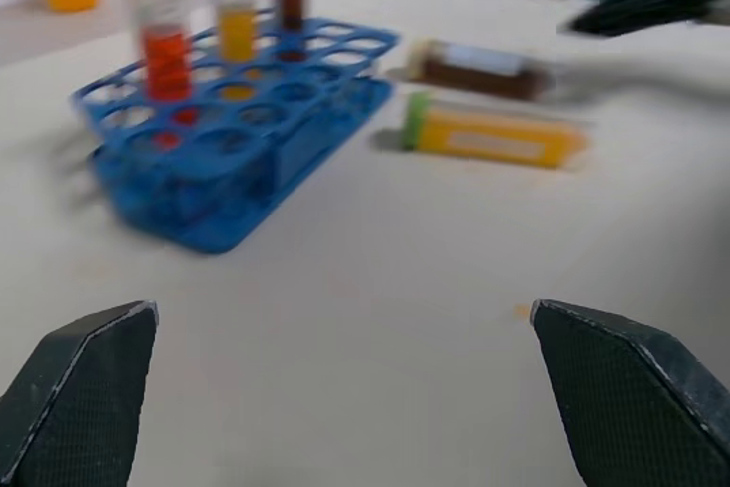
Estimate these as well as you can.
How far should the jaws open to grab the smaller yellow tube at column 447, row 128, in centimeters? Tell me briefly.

Just about 2.9 cm.

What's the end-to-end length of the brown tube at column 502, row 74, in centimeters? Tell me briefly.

11.3 cm, roughly.

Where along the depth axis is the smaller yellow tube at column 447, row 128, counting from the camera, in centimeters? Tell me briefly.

33.8 cm, roughly.

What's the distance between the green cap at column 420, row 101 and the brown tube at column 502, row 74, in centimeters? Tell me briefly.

Just about 11.1 cm.

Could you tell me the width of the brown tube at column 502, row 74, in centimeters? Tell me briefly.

3.1 cm wide.

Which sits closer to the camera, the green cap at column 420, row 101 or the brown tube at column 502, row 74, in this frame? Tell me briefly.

The green cap, it seems.

